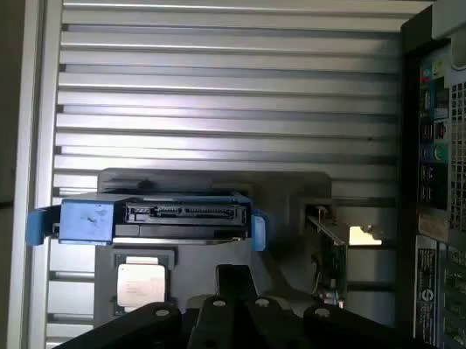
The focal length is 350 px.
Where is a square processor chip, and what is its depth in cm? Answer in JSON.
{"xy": [141, 283], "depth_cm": 30.4}
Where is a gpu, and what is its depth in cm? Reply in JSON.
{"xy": [335, 260], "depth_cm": 25.7}
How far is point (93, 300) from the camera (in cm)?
32.4
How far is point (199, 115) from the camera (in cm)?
33.3
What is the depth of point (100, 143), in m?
0.333
